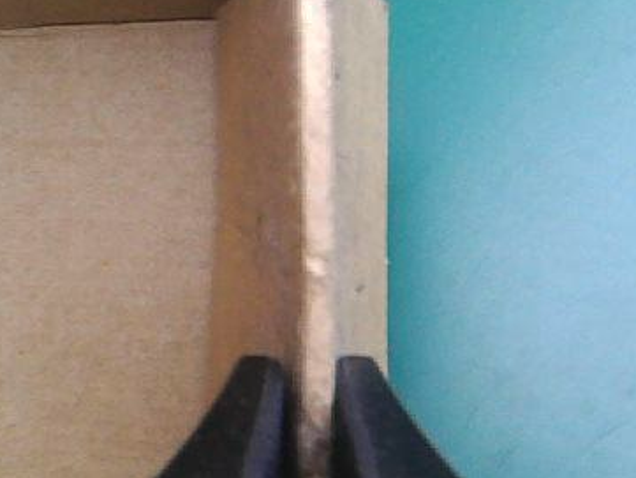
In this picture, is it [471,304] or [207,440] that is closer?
[207,440]

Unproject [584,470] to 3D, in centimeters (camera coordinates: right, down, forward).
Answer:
(6.8, 5.9, 23.1)

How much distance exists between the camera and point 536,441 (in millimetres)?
235

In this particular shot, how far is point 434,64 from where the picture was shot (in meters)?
0.263

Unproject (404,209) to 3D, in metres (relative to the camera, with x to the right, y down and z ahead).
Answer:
(0.025, -0.009, 0.255)

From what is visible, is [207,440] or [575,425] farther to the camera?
[575,425]

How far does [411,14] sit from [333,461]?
0.189 metres

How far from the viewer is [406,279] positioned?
0.823ft

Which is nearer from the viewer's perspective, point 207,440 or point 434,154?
point 207,440

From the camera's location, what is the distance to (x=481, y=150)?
25.4 centimetres

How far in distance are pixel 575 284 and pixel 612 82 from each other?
0.060 meters

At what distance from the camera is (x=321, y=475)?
109mm

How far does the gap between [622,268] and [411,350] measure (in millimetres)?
61

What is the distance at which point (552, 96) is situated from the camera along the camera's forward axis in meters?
0.253

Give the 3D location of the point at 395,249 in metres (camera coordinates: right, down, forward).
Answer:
(0.022, 0.003, 0.253)

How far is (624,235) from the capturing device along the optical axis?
241 mm

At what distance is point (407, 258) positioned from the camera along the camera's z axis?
0.826 ft

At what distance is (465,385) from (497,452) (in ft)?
0.062

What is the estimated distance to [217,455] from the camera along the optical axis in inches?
3.60

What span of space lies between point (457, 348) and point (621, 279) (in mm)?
48
